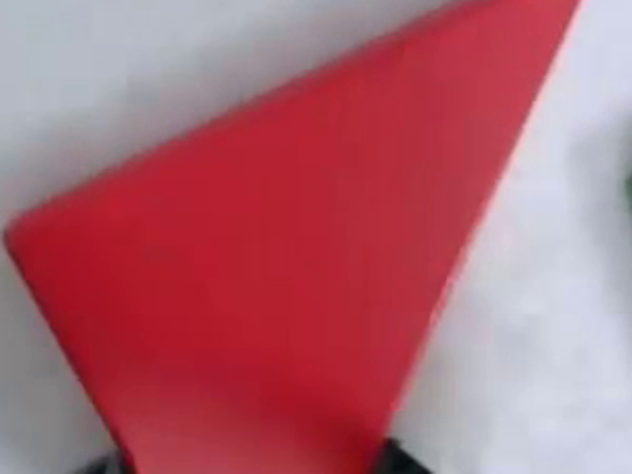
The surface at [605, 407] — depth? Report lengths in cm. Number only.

12.3

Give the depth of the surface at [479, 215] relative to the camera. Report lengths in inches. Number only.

4.3

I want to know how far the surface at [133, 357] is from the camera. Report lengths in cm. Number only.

10.5

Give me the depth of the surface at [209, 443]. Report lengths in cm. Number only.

10.9

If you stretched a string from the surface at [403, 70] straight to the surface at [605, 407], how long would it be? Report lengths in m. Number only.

0.052

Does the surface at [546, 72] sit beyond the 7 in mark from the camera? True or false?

False.

